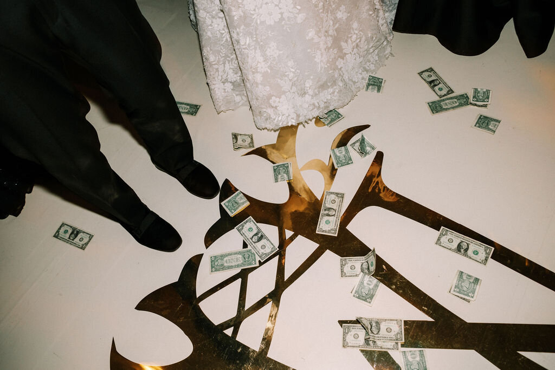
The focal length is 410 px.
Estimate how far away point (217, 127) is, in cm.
144.7
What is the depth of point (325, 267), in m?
1.156
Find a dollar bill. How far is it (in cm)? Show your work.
Location: (363, 343)
Endpoints: (343, 332), (398, 350)
Size in the image = sqrt((398 - 343)^2 + (350 - 332)^2) = 58 px
Real size: about 14.7 cm
Depth = focal length * real size / size in the image = 410 * 14.7 / 58 = 103.9 cm
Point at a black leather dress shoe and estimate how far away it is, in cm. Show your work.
Location: (197, 180)
Endpoints: (155, 163), (219, 190)
Size in the image = sqrt((219 - 155)^2 + (190 - 163)^2) = 69 px
Real size: about 21.3 cm
Depth = focal length * real size / size in the image = 410 * 21.3 / 69 = 126.6 cm
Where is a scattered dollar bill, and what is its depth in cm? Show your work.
Location: (464, 246)
Endpoints: (439, 234), (490, 256)
Size in the image = sqrt((490 - 439)^2 + (256 - 234)^2) = 56 px
Real size: about 15.6 cm
Depth = focal length * real size / size in the image = 410 * 15.6 / 56 = 114.2 cm
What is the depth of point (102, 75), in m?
0.901
